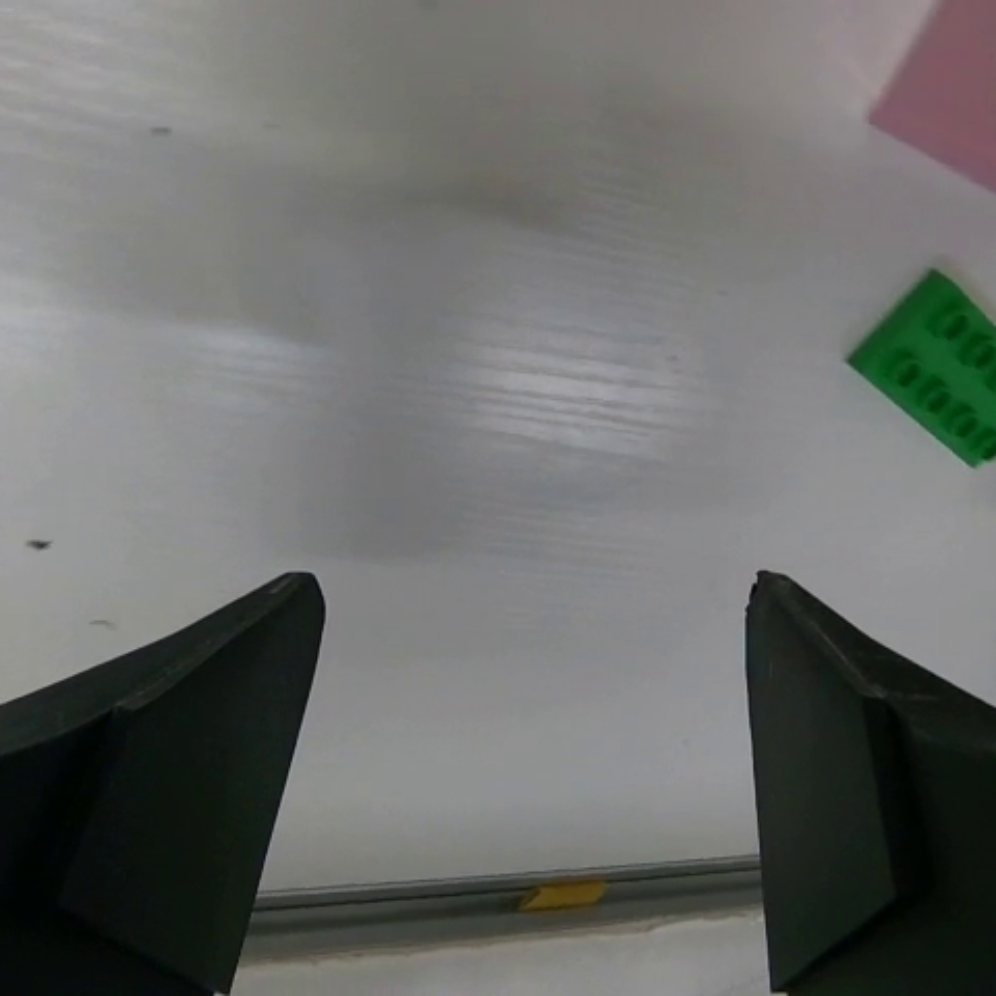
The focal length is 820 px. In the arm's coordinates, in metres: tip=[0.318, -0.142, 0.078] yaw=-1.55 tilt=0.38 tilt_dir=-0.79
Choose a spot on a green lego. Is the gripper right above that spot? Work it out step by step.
Green lego: pixel (951, 368)
Going straight down, the gripper lands at: (439, 422)
Offset right in the image ≈ 0.138 m
Offset up in the image ≈ 0.003 m
Image right, in the arm's axes = (cos(yaw), sin(yaw)) = (cos(-1.55), sin(-1.55)) = (0.021, -1.000)
Image up, in the arm's axes = (-sin(yaw), cos(yaw)) = (1.000, 0.021)
Move = offset right × image right + offset up × image up = 0.138 × (0.021, -1.000) + 0.003 × (1.000, 0.021) = (0.006, -0.138) m
Target = tip + move = (0.318, -0.142) + (0.006, -0.138) = (0.324, -0.280) m
Distance to move = √(0.006² + (-0.138)²) = 0.138 m
Lined up (within 0.02 m)? 0.138 ≥ 0.02, so no
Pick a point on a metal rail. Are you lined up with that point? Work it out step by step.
Metal rail: pixel (494, 897)
Going straight down, the gripper lands at: (439, 422)
Offset right in the image ≈ 0.010 m
Offset up in the image ≈ -0.244 m
Image right, in the arm's axes = (cos(yaw), sin(yaw)) = (cos(-1.55), sin(-1.55)) = (0.021, -1.000)
Image up, in the arm's axes = (-sin(yaw), cos(yaw)) = (1.000, 0.021)
Move = offset right × image right + offset up × image up = 0.010 × (0.021, -1.000) + (-0.244) × (1.000, 0.021) = (-0.244, -0.015) m
Target = tip + move = (0.318, -0.142) + (-0.244, -0.015) = (0.074, -0.157) m
Distance to move = √((-0.244)² + (-0.015)²) = 0.244 m
Lined up (within 0.02 m)? 0.244 ≥ 0.02, so no
